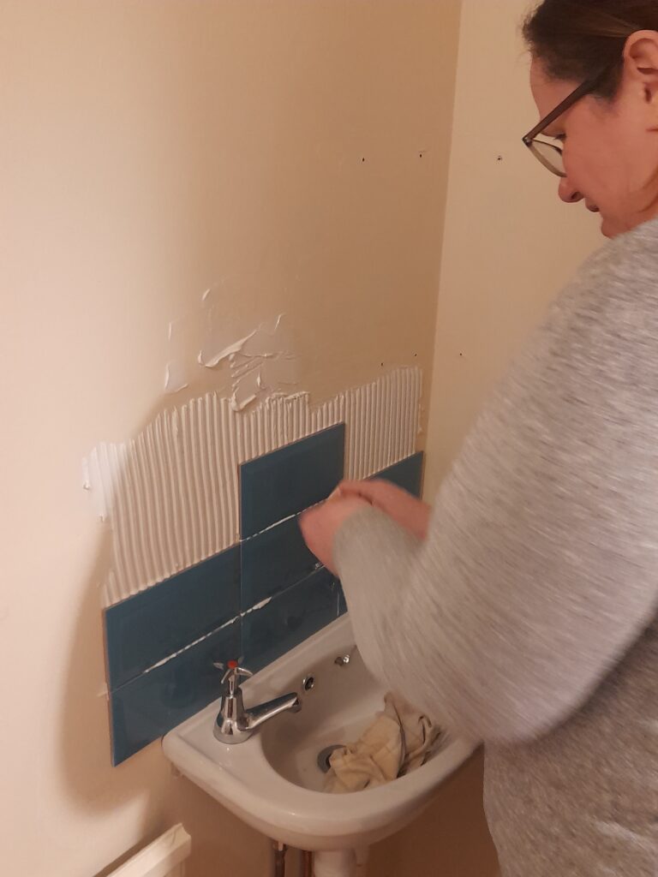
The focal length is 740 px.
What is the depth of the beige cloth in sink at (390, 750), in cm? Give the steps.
Edge pixels: (330, 793), (414, 710)
Real span ≈ 17.4 cm
Apparent span = √((414 - 330)² + (793 - 710)²) = 118 px
Depth = focal length · real span / apparent span = 740 · 17.4 / 118 = 109.1 cm
